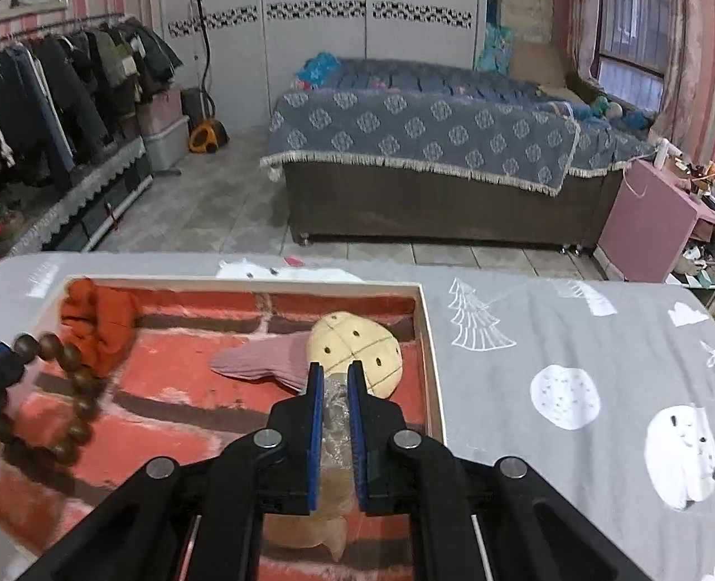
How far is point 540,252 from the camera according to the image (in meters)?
1.657

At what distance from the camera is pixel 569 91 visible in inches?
91.67

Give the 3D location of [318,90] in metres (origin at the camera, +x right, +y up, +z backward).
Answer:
(-0.138, 0.777, -1.173)

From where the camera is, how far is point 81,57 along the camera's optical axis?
3.274 feet

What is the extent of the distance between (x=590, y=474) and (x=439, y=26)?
3.438 meters

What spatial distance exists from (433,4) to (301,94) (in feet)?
7.682

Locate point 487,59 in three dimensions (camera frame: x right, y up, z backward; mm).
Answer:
(1284, 2167, -2566)

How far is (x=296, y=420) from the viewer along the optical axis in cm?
8.7

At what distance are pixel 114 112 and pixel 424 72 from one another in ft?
7.865

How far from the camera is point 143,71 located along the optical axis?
1550mm

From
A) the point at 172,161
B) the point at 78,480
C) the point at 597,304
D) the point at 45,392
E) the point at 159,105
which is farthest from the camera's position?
the point at 172,161

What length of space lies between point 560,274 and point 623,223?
457 millimetres

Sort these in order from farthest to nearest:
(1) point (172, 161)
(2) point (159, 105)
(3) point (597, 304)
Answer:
(1) point (172, 161) > (2) point (159, 105) > (3) point (597, 304)

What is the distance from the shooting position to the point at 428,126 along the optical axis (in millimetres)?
1215

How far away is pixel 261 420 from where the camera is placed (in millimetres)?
205

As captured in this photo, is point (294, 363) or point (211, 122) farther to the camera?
point (211, 122)

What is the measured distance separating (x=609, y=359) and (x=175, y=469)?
31.3 centimetres

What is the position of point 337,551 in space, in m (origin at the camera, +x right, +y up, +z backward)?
(-0.007, -0.139, -0.145)

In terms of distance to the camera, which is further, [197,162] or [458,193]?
[197,162]

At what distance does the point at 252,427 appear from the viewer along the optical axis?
0.658 ft

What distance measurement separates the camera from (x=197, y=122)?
2.613 m

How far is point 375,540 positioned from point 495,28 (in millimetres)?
3680

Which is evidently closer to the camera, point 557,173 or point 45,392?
point 45,392
